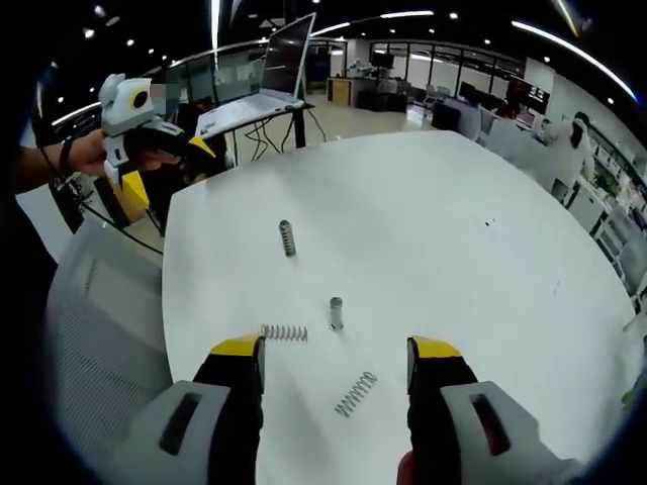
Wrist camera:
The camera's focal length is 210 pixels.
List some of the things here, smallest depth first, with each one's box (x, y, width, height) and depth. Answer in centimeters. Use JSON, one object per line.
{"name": "metal spring", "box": [335, 372, 43, 45], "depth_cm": 17.0}
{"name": "metal spring", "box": [259, 324, 49, 19], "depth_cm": 22.6}
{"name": "metal spring", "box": [279, 220, 17, 37], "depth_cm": 26.4}
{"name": "gray mesh chair", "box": [476, 106, 19, 41], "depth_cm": 144.4}
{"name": "black computer monitor", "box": [459, 82, 19, 22], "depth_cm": 313.2}
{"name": "gray mesh chair", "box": [423, 85, 14, 22], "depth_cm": 387.9}
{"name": "wooden cabinet", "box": [328, 78, 25, 28], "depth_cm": 405.4}

